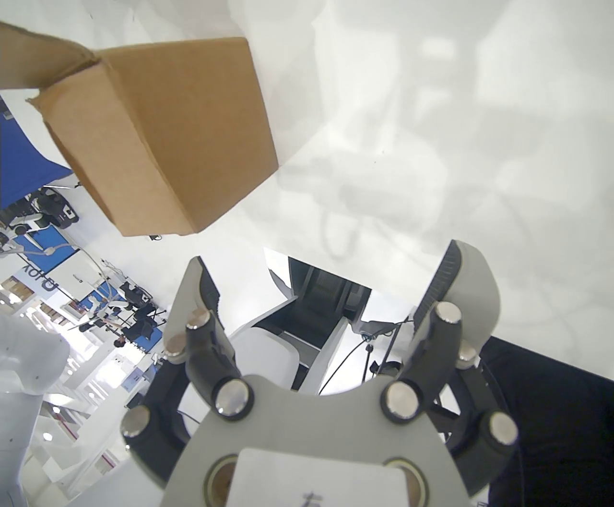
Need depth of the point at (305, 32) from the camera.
roughly 0.106 m
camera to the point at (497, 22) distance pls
roughly 0.078 m
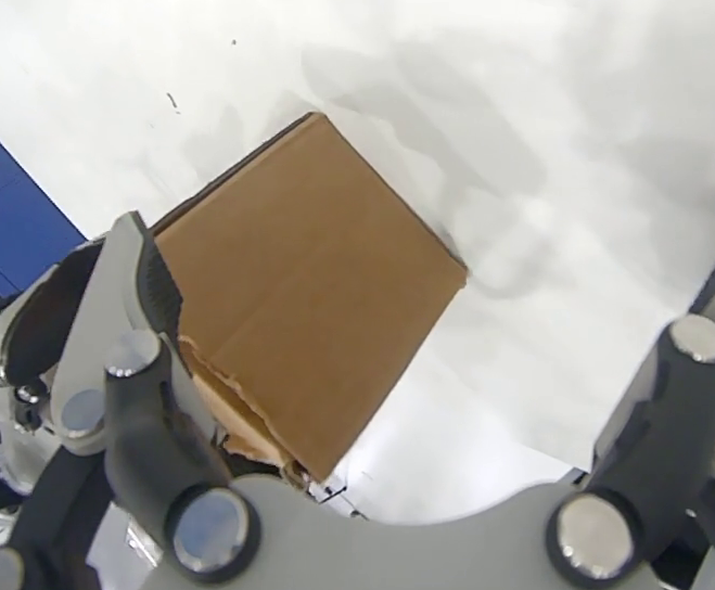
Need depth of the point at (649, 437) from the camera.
roughly 0.069 m
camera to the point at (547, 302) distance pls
roughly 0.165 m
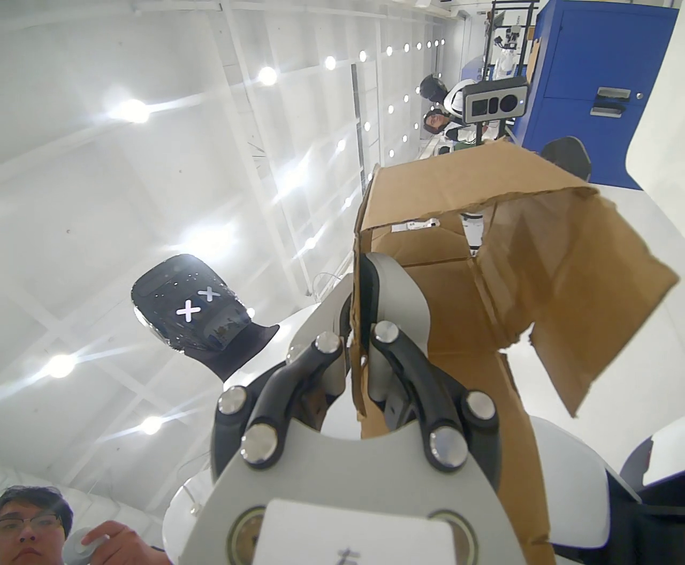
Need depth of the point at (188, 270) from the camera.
roughly 0.508 m
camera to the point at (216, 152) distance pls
roughly 3.465 m
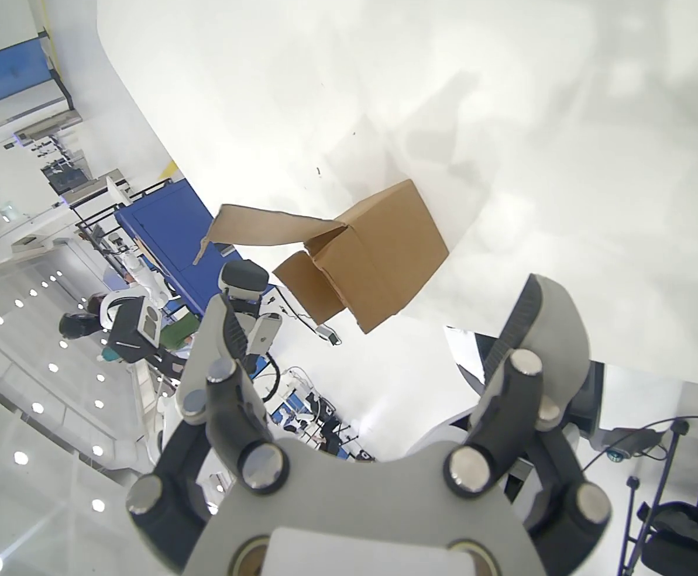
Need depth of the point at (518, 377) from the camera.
roughly 0.073 m
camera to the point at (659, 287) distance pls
roughly 0.155 m
